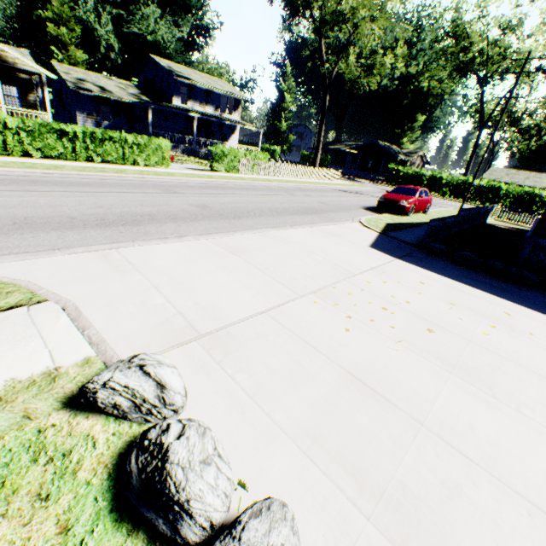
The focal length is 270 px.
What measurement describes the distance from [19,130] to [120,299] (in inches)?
573

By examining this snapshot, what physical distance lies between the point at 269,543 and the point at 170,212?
8700mm

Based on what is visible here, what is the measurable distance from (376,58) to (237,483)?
37.6 metres

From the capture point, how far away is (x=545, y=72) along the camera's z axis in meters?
40.4

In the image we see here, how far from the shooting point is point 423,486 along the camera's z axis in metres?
2.36

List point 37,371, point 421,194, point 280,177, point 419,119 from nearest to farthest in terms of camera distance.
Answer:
point 37,371 < point 421,194 < point 280,177 < point 419,119

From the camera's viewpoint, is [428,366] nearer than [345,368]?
No

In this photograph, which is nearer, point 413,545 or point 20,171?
point 413,545

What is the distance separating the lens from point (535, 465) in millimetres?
2725

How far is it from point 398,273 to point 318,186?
18986 millimetres

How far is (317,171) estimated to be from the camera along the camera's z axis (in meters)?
28.9

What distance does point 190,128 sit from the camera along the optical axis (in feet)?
117

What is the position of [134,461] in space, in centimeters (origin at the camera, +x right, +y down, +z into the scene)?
(-102, 138, 200)

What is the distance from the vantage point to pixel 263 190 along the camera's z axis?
54.7 ft

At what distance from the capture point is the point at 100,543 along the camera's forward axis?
1.74 meters

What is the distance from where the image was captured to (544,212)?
9.28 metres

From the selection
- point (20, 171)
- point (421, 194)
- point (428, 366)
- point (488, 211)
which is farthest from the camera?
point (488, 211)

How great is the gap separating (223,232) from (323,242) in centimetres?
304

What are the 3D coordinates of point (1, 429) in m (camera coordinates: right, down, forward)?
(-2.21, 1.27, 2.22)

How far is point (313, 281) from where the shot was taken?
5.84m

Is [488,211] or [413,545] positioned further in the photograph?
[488,211]

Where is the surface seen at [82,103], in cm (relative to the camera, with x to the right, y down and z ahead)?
(-1886, -1675, 2700)

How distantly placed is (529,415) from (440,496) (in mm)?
1996
